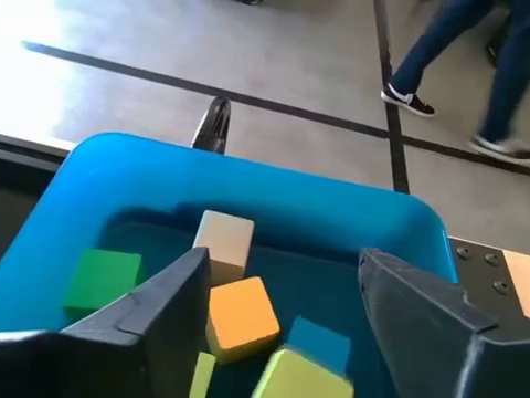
[request] how far should the hand go to the side and up or down to be in front of the blue bin at (x=116, y=165)
(Unit: cm) Reply in plain English.
[reply] To aim the arm at the blue bin at (x=116, y=165), jog it 8.5 centimeters left and 0.5 centimeters up.
[request] What is the depth value of the blue bin at (x=116, y=165)? (Unit: cm) Reply in plain English.
[reply] The estimated depth of the blue bin at (x=116, y=165) from the camera is 19.1 centimeters.
